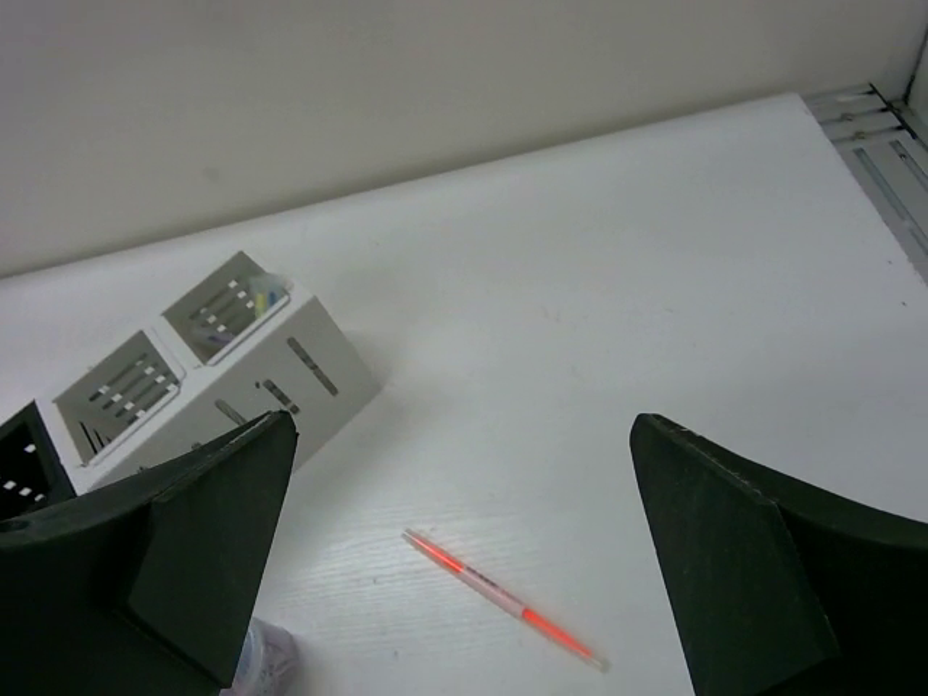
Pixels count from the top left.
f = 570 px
Where along the depth axis is the thin red-orange pen near (469, 576), counting from the camera, in inches? Round it.
Answer:
15
